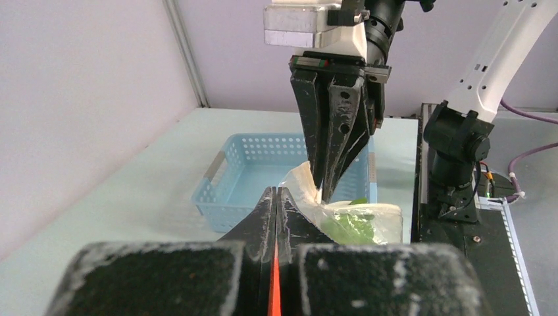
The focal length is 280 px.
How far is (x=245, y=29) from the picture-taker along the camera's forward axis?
81.8 centimetres

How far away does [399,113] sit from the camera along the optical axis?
0.798 metres

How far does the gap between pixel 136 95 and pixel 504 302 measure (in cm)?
87.8

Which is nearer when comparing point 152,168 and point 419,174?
point 419,174

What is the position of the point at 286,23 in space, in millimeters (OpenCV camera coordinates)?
(3, -81, 170)

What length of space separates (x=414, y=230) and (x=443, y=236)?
4.5 centimetres

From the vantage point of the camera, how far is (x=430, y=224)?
0.451 meters

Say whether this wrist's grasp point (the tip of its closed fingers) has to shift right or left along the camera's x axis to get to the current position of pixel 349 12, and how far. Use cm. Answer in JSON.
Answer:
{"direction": "right", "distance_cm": 4.1}

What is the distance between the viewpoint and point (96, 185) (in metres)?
0.692

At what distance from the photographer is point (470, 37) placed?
0.630 meters

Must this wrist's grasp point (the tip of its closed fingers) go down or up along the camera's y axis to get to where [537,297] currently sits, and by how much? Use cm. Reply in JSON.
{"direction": "down", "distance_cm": 15.1}

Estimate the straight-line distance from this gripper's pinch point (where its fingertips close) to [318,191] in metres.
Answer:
0.123

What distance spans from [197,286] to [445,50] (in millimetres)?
794

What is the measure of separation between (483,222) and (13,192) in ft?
2.791

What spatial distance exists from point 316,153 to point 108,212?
1.785 ft

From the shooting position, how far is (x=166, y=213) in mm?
573

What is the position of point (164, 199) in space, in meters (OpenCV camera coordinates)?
(-0.251, 0.089, 0.607)

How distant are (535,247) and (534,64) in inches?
17.89

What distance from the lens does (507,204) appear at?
0.460 metres

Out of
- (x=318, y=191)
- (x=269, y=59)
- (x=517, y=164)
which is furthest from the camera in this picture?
(x=269, y=59)

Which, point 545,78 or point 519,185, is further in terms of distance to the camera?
point 545,78

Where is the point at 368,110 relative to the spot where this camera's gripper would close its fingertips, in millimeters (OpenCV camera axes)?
(78, -60, 96)

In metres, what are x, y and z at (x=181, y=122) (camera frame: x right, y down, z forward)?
(-0.317, -0.114, 0.905)

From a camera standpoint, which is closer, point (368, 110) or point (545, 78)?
point (368, 110)

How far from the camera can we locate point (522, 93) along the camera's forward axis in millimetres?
666

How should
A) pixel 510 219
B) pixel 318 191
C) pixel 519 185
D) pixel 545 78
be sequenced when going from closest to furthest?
pixel 318 191 < pixel 510 219 < pixel 519 185 < pixel 545 78

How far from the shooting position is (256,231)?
0.087 meters
